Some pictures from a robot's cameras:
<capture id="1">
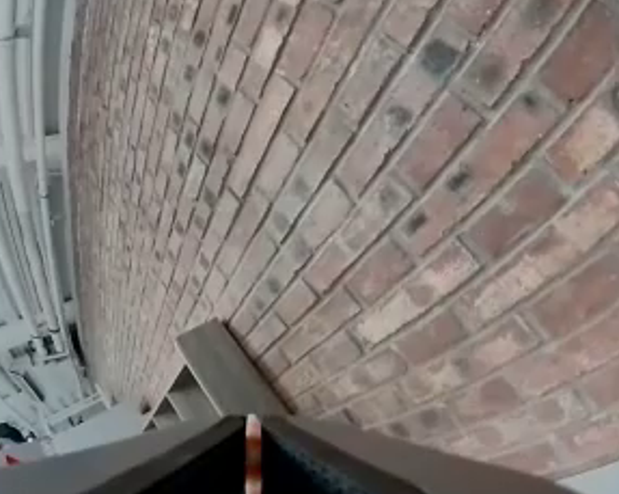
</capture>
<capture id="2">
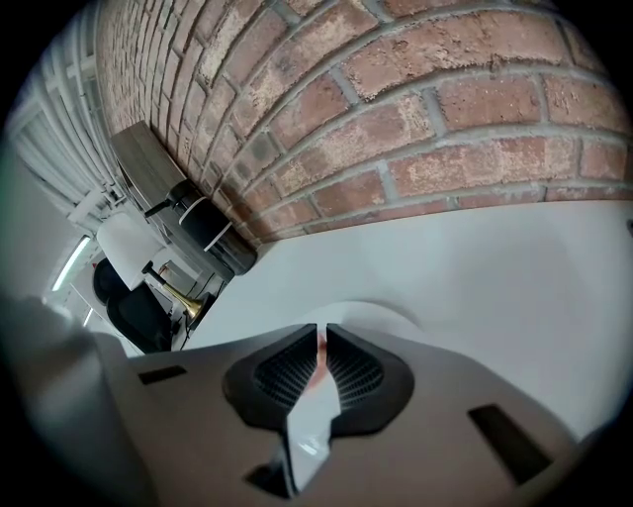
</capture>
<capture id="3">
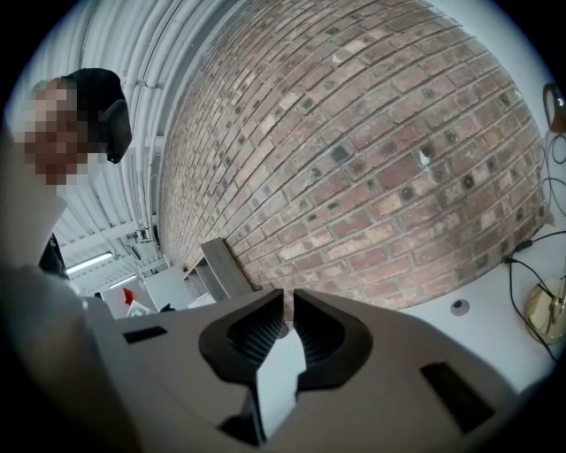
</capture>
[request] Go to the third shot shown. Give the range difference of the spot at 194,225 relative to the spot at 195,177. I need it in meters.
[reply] Approximately 0.19 meters.
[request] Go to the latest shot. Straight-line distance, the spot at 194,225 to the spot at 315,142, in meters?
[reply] ~1.01 meters
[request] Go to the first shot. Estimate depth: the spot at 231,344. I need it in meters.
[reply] Roughly 0.74 meters.
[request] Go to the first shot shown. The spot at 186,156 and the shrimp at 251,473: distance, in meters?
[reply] Somewhere around 0.70 meters.
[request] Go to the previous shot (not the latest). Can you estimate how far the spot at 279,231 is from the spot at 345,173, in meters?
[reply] I get 0.22 meters.
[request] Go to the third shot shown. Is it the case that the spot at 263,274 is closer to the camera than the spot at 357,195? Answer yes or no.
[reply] No
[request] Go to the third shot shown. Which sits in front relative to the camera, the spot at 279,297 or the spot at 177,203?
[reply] I'd say the spot at 279,297.
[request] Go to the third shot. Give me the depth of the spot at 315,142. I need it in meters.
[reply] About 0.33 meters from the camera.
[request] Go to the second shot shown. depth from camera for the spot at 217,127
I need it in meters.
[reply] About 0.19 meters from the camera.
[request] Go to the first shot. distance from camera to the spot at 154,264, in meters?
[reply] About 0.96 meters from the camera.
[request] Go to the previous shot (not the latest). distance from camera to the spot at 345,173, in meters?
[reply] About 0.18 meters.
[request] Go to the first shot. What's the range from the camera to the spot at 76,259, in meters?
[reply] Approximately 1.78 meters.
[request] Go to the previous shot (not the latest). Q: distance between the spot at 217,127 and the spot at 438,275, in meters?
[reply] Roughly 0.39 meters in a straight line.
